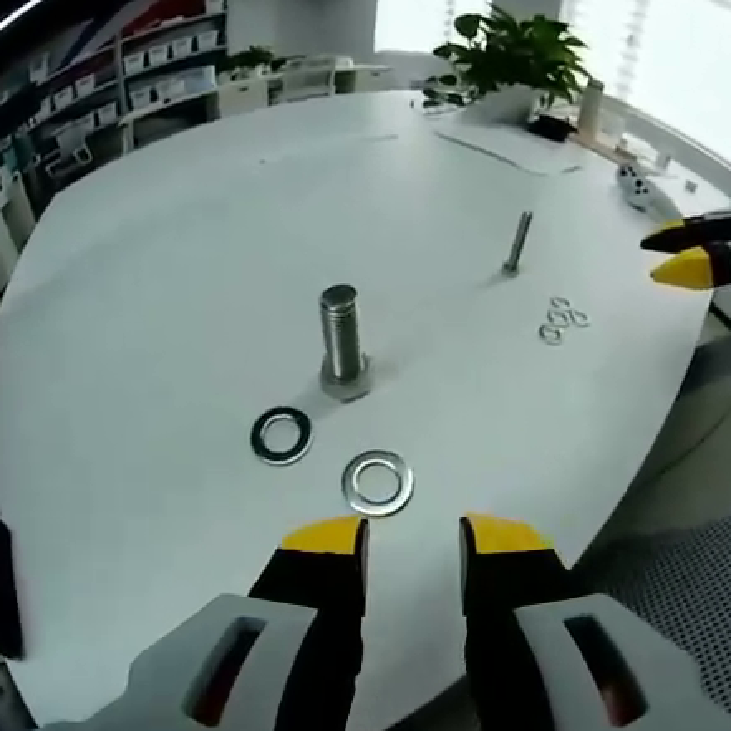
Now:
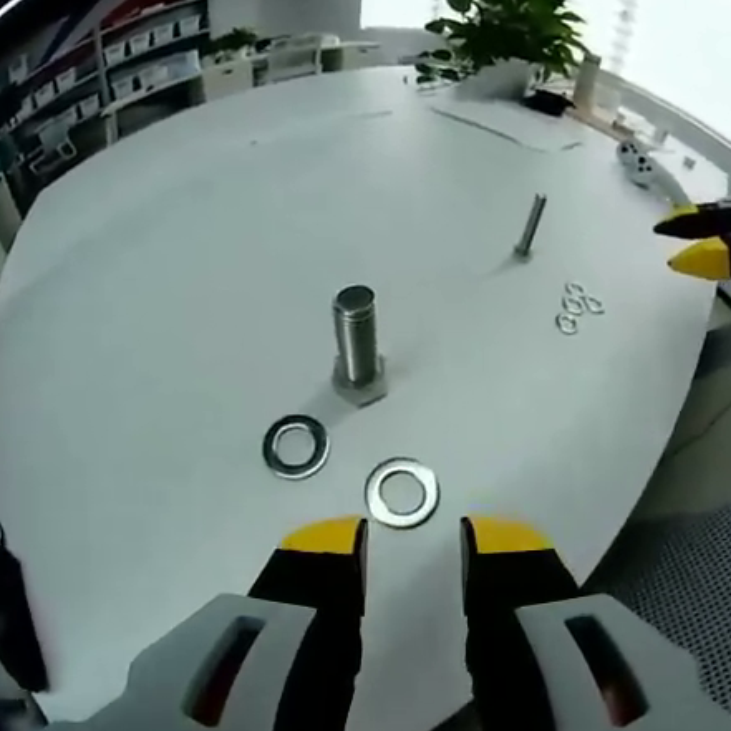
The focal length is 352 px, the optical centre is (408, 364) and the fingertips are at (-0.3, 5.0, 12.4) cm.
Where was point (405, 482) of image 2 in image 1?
[381, 473]
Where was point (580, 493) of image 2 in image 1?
[561, 497]
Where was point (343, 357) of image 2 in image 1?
[330, 354]
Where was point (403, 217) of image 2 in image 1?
[399, 234]
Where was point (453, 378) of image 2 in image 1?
[435, 381]
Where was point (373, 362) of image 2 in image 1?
[357, 358]
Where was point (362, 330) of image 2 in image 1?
[345, 325]
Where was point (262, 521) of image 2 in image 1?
[246, 503]
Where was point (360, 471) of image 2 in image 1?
[340, 461]
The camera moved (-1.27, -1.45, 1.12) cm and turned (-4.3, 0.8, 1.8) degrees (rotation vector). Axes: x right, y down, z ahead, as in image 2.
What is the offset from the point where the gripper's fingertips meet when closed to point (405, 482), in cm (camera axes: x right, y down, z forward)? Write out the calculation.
Same point in image 1: (381, 473)
Lens distortion: small
With the camera's turn undone = (381, 473) rotated by (4.3, -0.8, -1.8) degrees = (380, 446)
Disparity in y = 446 - 482 = -36 px
Pixels from centre = 446 - 364 = 82 px
Depth = (focal length × move down - pixels from centre × move ahead) / disparity = (352 × (-1.45) - 82 × 1.12) / (-36) = (-510.4 - 91.84) / (-36) = -602.24 / (-36) = 16.7 cm
Right of the camera ≈ -0.2 cm
Down from the camera ≈ 5.9 cm
Offset = (right, down, depth) - fingertips = (-0.2, 5.9, 16.7) - (-0.3, 5.0, 12.4) = (0.1, 0.9, 4.3) cm
Between the fingers? no
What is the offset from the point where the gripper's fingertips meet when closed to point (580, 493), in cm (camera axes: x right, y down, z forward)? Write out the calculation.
Same point in image 1: (561, 497)
Lens distortion: too large to triangulate
Depth ≈ 16.9 cm
Right of the camera ≈ 9.6 cm
Down from the camera ≈ 7.2 cm
Offset = (right, down, depth) - fingertips = (9.6, 7.2, 16.9) - (-0.3, 5.0, 12.4) = (9.9, 2.2, 4.5) cm
Between the fingers? no
